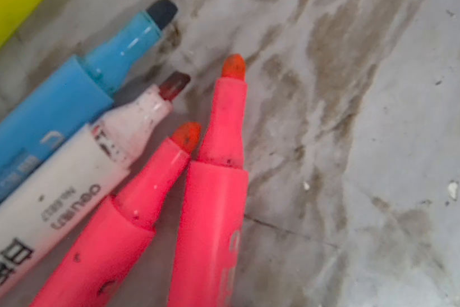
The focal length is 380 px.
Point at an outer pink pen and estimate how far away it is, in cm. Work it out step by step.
Position in the image: (207, 233)
Edges: (174, 259), (235, 268)
Span in pixels = √((235 - 174)² + (268 - 259)²) = 62 px
Physical span ≈ 1.4 cm
Depth = focal length × physical span / span in pixels = 380 × 1.4 / 62 = 8.6 cm
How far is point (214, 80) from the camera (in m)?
0.100
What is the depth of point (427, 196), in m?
0.096
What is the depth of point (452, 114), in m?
0.096
